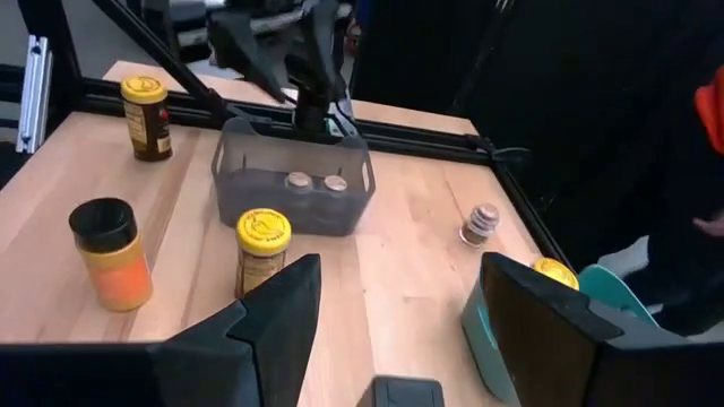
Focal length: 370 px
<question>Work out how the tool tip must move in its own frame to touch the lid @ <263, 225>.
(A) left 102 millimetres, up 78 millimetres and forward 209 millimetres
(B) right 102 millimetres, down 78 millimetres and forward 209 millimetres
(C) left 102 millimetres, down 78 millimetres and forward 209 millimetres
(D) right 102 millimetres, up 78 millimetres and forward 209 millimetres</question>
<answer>C</answer>
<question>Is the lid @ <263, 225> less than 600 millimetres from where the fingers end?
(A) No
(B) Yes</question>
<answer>B</answer>
